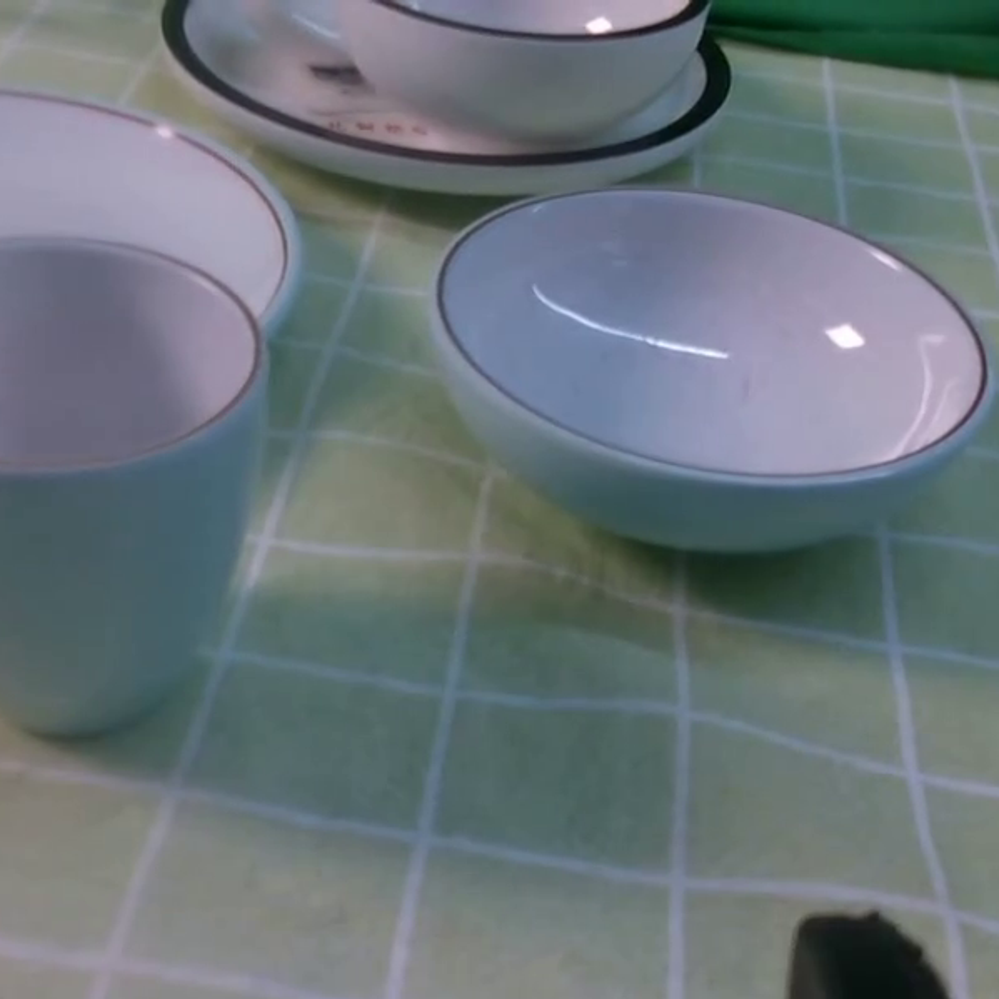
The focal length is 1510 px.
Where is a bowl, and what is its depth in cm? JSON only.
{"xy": [709, 336], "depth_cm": 39.9}
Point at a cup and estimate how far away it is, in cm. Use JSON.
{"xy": [50, 486], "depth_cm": 23.1}
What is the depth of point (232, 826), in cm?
27.8
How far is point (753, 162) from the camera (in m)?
0.501
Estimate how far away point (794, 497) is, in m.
0.305
